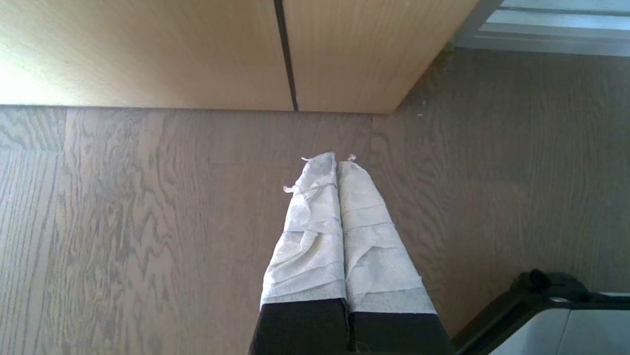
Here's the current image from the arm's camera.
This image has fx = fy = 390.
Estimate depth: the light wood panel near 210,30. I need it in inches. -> 14.9 in
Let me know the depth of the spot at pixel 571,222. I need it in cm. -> 65.3 cm
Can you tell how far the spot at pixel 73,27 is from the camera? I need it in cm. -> 37.4 cm
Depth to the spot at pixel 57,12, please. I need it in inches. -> 13.7 in
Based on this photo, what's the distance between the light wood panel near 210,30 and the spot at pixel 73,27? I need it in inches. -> 5.4 in
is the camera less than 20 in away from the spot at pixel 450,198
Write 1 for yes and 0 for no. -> 0
